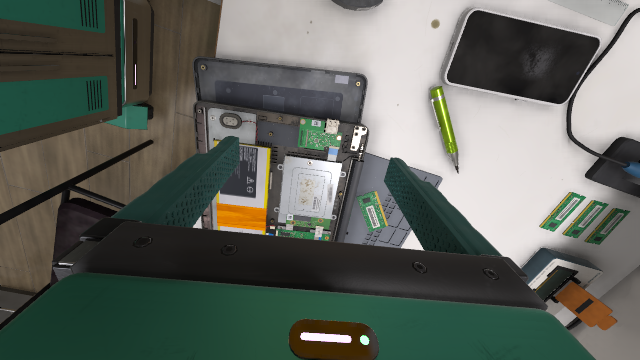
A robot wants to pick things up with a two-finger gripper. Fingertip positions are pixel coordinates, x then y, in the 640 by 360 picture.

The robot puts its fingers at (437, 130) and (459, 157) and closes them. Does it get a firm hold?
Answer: No

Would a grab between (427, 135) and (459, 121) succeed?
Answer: Yes

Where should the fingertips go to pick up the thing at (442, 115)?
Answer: [[430, 140], [459, 127]]

